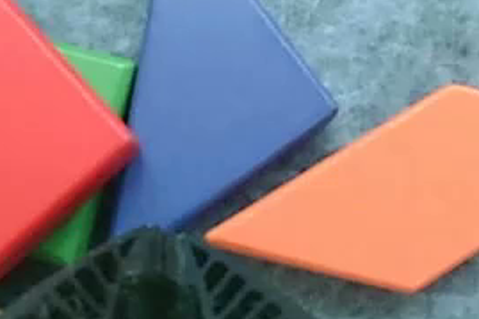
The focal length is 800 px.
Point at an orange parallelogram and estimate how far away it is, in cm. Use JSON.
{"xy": [428, 188], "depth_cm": 13.5}
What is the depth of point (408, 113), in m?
0.14
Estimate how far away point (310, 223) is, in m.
0.13
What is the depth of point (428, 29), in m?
0.15
